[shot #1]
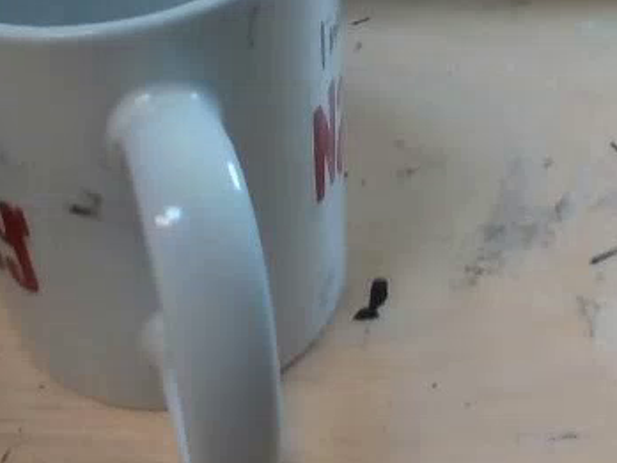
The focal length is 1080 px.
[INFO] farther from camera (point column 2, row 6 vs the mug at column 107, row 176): Point column 2, row 6.
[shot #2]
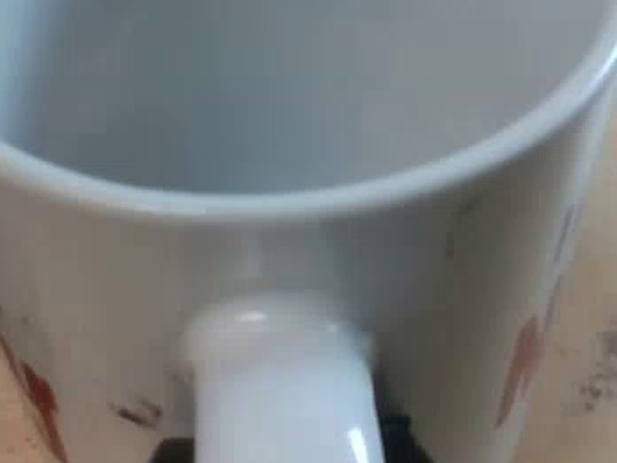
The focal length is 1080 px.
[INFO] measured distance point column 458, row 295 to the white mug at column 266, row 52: 0.072m.
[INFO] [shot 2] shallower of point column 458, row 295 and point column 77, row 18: Point column 458, row 295.
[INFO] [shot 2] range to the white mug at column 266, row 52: 0.182m.
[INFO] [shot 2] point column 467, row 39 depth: 0.166m.
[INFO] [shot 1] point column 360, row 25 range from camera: 0.330m.
